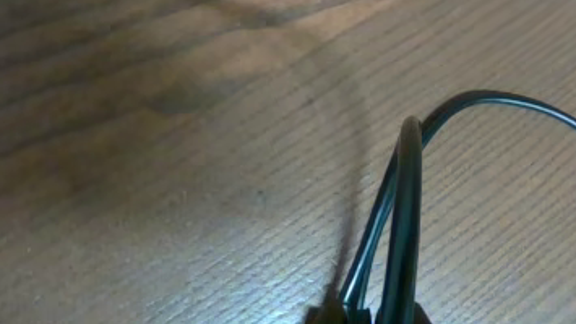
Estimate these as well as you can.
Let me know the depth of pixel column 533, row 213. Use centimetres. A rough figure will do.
Looks like 21 centimetres.
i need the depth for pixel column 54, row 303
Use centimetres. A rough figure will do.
Maybe 18 centimetres.
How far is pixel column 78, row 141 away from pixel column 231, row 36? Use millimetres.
Around 62 millimetres.
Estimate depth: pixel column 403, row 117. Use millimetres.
204 millimetres.
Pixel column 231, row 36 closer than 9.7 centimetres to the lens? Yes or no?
No
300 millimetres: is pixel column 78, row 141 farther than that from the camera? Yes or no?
No
